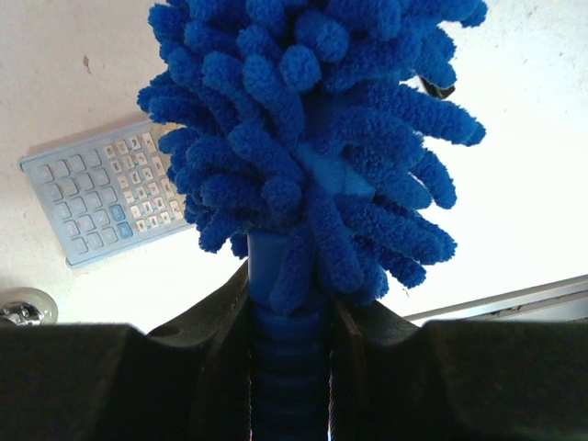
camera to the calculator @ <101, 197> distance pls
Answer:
I'd estimate 24.3 cm.
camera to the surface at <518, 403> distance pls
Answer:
I'd estimate 3.0 cm.
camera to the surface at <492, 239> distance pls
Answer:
I'd estimate 32.3 cm.
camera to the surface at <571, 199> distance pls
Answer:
I'd estimate 33.1 cm.
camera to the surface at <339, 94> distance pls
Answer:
I'd estimate 8.7 cm.
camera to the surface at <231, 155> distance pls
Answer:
I'd estimate 9.0 cm.
